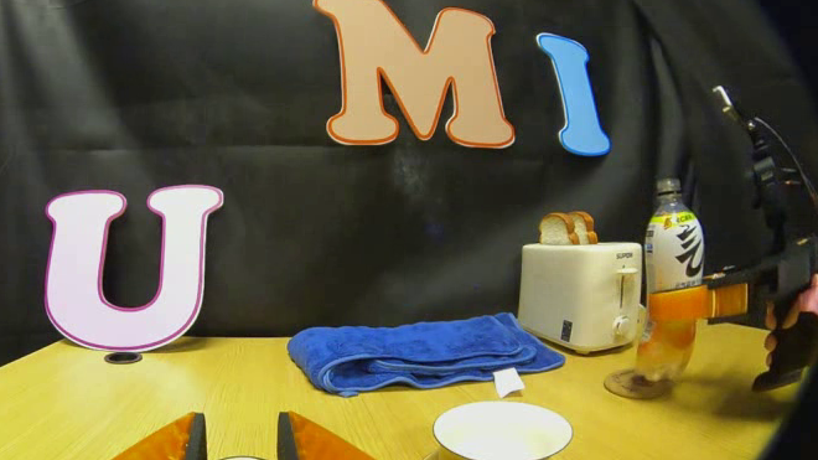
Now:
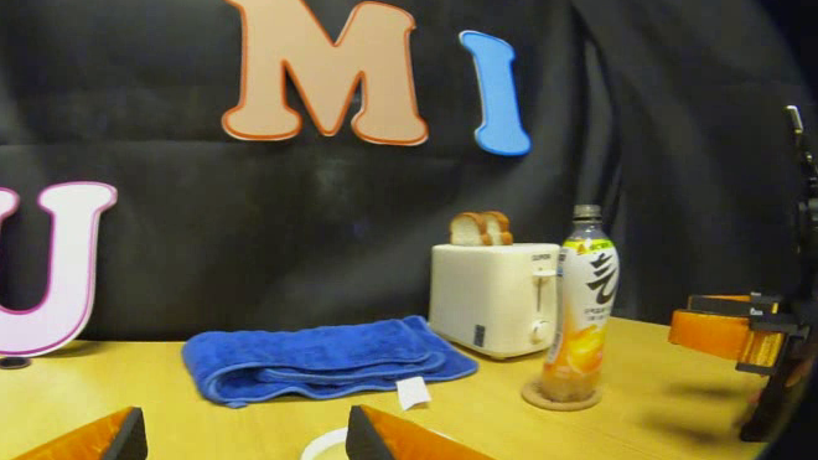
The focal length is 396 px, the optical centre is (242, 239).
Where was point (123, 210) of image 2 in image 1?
[229, 211]
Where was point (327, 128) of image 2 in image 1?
[423, 132]
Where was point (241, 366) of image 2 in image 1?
[352, 357]
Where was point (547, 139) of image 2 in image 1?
[624, 139]
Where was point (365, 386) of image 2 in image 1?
[464, 376]
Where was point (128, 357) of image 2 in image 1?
[235, 352]
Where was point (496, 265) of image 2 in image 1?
[582, 264]
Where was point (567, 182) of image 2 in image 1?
[645, 182]
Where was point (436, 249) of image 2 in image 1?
[526, 249]
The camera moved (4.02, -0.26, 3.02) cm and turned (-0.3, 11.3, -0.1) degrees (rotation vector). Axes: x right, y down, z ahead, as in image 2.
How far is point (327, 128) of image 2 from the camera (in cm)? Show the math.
Same point in image 1: (423, 132)
Lens distortion: too large to triangulate
Depth ≈ 57.2 cm
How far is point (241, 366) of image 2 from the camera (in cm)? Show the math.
Same point in image 1: (352, 357)
Lens distortion: too large to triangulate
Depth ≈ 39.0 cm
